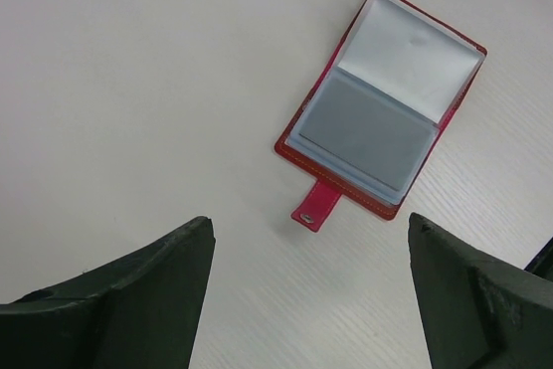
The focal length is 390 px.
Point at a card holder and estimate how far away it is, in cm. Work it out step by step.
Position in the image: (399, 73)
Edges: (307, 227), (431, 17)
Size in pixels = sqrt((431 - 307)^2 + (227 - 17)^2) = 244 px
True size ≈ 17.7 cm
Distance from the camera = focal length * true size / size in pixels = 390 * 17.7 / 244 = 28.3 cm
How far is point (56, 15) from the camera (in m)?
0.309
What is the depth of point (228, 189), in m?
0.290
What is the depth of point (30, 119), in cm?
29.4
